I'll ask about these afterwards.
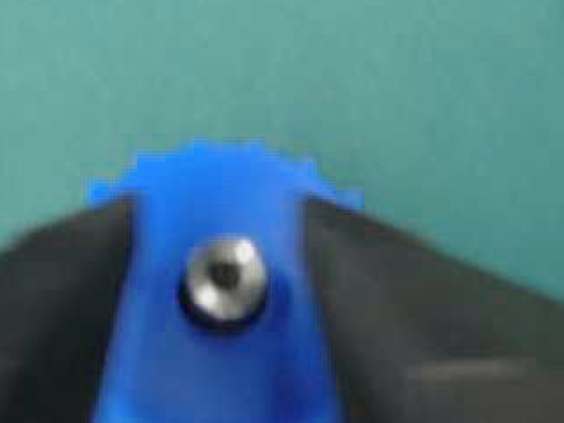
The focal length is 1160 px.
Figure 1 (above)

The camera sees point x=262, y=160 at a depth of 18 centimeters.
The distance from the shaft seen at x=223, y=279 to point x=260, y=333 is 1 centimeter.
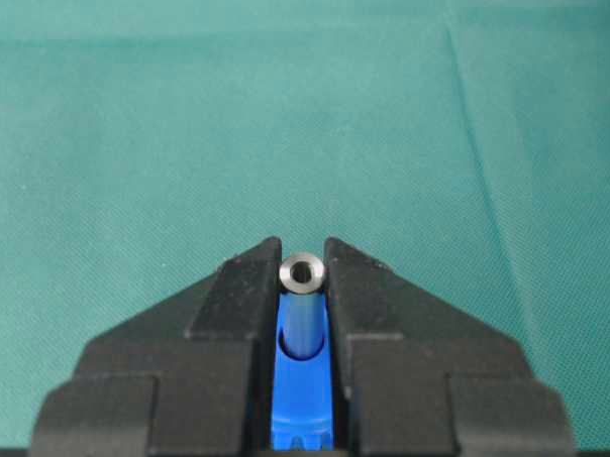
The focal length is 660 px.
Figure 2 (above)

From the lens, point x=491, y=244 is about 26 centimeters away.
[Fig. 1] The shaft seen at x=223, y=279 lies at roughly 17 centimeters from the camera.
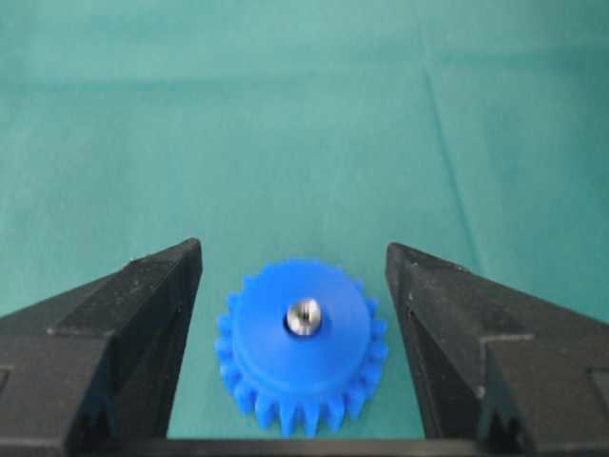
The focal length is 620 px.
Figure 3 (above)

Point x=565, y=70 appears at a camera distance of 33 centimeters.
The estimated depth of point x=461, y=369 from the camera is 11 centimeters.
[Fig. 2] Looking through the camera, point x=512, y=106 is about 29 centimeters away.
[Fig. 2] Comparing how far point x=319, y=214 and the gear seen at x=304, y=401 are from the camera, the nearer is the gear seen at x=304, y=401.
